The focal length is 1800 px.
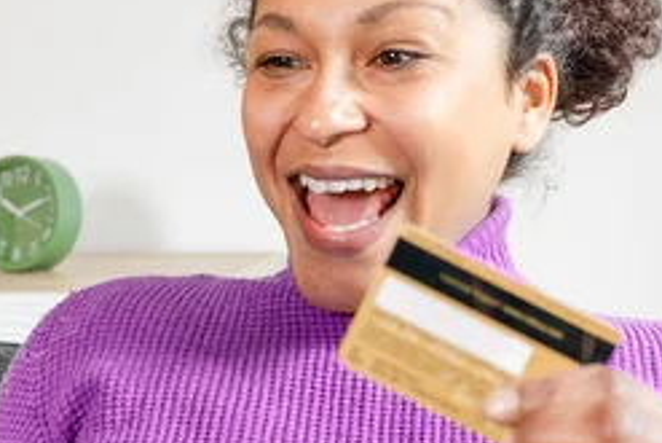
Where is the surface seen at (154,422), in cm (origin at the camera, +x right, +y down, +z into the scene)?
(-12, 14, 120)

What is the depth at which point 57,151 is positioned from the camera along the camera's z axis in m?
2.26

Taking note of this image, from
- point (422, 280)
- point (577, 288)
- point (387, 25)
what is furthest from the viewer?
point (577, 288)

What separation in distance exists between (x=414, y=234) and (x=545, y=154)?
0.69m

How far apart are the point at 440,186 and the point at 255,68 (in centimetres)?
15

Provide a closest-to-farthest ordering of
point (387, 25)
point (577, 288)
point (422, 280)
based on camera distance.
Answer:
point (422, 280) < point (387, 25) < point (577, 288)

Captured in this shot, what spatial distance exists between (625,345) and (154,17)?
1.16 meters

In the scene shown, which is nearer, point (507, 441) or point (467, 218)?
point (507, 441)

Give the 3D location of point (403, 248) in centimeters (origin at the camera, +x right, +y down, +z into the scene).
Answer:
(3, 1, 79)

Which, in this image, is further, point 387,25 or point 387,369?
point 387,25

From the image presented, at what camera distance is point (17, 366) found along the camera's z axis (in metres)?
1.29

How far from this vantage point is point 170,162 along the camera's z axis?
224 centimetres

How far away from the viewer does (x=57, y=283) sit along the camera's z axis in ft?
6.10

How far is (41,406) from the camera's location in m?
1.25

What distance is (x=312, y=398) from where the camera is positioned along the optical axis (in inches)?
47.3

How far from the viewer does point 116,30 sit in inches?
88.3

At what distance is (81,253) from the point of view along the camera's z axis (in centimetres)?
223

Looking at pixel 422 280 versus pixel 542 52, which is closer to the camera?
pixel 422 280

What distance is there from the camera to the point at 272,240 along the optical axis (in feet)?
7.34

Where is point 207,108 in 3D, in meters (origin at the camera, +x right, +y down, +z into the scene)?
(-0.15, -0.14, 2.23)

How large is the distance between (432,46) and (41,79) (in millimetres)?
1148

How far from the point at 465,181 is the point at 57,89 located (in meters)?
1.14

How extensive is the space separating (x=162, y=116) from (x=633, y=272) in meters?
0.61
